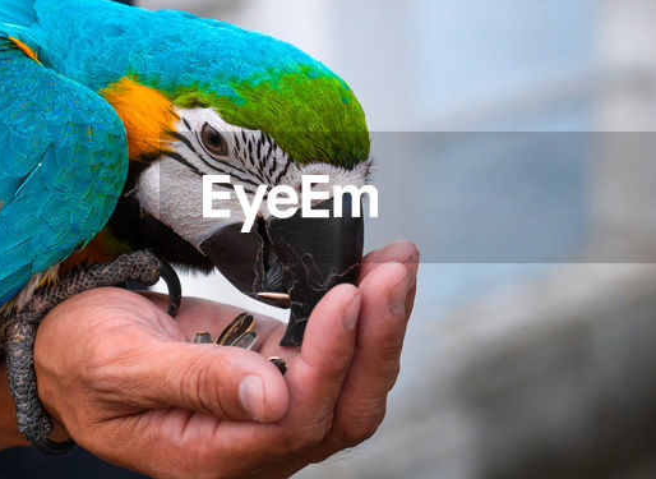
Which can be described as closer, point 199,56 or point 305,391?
point 305,391

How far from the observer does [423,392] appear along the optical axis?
127 inches

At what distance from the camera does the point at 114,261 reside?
1014mm

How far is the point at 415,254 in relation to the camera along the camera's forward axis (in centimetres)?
84

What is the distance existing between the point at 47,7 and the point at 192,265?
19 centimetres

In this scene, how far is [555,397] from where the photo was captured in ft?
12.4

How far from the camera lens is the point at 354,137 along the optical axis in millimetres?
952

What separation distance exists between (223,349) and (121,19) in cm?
32

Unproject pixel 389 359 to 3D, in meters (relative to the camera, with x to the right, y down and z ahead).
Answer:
(0.03, 0.06, 0.81)

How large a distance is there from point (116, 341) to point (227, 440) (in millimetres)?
83

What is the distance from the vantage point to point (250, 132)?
95cm

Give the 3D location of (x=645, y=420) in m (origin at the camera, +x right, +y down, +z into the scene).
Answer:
(0.79, 0.45, 4.06)

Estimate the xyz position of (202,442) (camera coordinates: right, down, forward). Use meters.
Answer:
(-0.06, 0.10, 0.81)

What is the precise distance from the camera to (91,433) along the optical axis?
856mm

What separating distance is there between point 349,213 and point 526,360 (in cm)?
277

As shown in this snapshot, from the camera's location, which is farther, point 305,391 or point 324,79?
point 324,79

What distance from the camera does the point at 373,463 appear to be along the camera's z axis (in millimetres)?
3111

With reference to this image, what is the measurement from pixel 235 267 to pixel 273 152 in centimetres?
7

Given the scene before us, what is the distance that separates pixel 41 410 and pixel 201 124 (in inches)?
7.6

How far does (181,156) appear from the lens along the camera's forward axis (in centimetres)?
99
